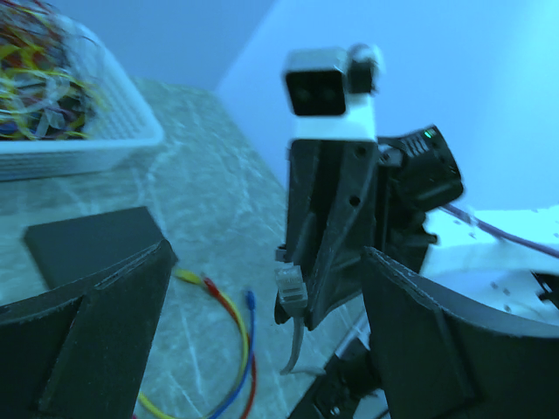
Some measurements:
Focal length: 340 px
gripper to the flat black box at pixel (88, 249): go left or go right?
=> left
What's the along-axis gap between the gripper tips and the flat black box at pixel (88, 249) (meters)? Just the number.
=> 0.139
